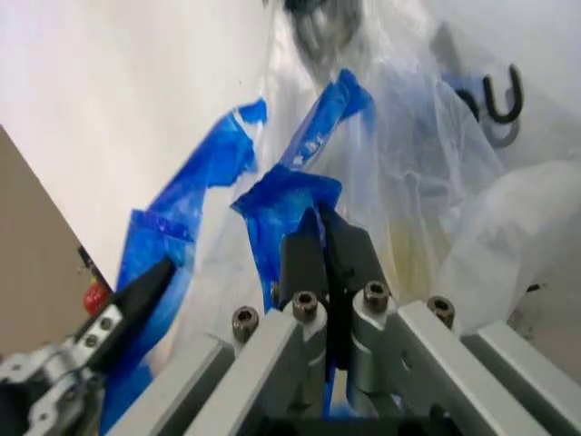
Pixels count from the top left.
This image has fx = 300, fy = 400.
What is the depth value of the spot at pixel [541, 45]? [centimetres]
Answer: 20.8 cm
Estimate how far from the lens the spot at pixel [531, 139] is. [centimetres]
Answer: 21.6 cm
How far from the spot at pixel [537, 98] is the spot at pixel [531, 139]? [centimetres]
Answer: 2.2 cm
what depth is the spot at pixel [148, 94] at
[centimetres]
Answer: 41.7 cm
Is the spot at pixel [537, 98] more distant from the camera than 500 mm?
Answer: No
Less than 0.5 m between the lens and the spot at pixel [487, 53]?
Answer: Yes
